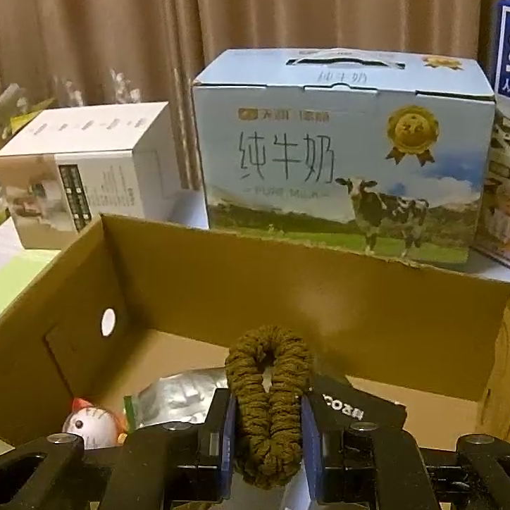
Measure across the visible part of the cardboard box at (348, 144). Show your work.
Real size ≈ 26.1 cm
Opposite edges: (196, 121), (484, 166)
Size in the image = √((484 − 196)² + (166 − 121)²) = 291 px
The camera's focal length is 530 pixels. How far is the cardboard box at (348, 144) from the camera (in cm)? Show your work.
Depth = focal length × real size ÷ size in the image = 530 × 26.1 ÷ 291 = 47.5 cm
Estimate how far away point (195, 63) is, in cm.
133.9
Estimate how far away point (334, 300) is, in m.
0.380
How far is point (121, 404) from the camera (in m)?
0.419
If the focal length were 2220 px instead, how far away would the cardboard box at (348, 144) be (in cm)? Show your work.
Depth = focal length × real size ÷ size in the image = 2220 × 26.1 ÷ 291 = 199.1 cm
